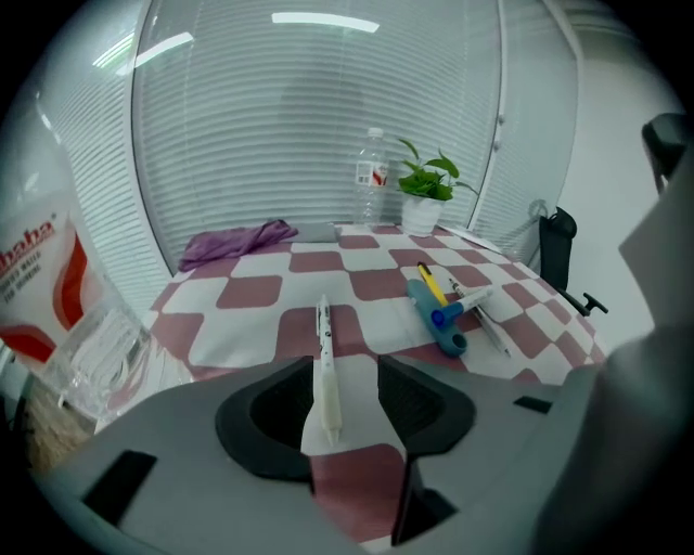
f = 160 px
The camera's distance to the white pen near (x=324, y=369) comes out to 0.119 m.
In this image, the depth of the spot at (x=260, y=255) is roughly 0.279 m.
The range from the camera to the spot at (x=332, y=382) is 0.111 m.
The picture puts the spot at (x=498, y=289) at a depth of 0.230 m.
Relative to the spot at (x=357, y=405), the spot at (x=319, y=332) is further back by 0.050 m.
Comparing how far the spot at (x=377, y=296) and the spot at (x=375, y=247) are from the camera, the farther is the spot at (x=375, y=247).
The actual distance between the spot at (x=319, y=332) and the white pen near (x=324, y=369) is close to 0.041 m.
